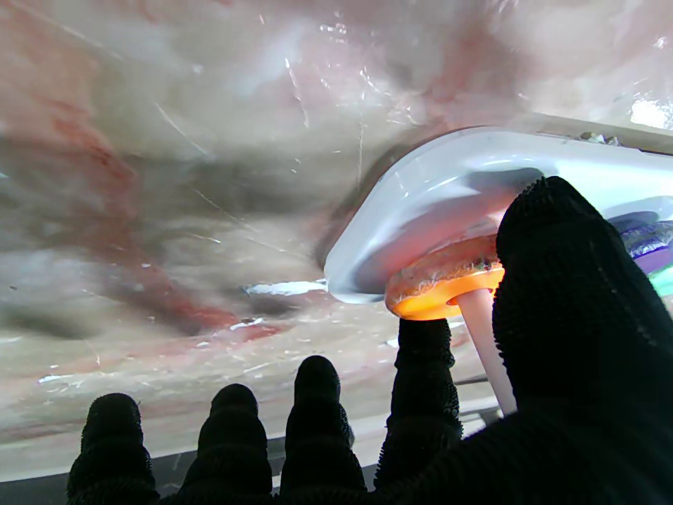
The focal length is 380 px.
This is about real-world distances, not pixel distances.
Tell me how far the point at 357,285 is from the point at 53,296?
0.326 ft

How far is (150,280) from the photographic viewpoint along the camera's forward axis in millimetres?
121

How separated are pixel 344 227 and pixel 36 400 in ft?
0.695

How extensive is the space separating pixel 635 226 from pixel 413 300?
8.8 cm

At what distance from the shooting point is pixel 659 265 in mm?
147

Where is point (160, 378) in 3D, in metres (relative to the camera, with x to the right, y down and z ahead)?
(-0.106, 0.076, 0.226)

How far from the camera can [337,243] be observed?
127 millimetres

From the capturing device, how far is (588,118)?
10.4 centimetres

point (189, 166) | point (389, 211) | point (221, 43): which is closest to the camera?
point (221, 43)

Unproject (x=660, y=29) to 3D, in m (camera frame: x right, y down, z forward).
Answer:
(0.067, -0.046, 0.082)

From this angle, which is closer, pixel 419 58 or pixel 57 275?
pixel 419 58

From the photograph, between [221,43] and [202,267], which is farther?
[202,267]

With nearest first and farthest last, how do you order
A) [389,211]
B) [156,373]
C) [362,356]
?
[389,211]
[156,373]
[362,356]

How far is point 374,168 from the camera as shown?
0.328 ft

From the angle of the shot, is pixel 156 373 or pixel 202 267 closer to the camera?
pixel 202 267

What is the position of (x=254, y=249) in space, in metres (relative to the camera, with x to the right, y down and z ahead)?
(-0.026, -0.001, 0.121)

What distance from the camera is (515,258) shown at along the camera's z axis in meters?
0.074

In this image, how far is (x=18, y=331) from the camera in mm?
129

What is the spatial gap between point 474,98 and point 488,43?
1.3 centimetres

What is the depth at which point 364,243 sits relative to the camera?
0.381ft

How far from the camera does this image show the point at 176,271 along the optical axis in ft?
0.397

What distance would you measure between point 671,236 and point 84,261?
187mm

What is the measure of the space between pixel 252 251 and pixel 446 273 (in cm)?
5.9
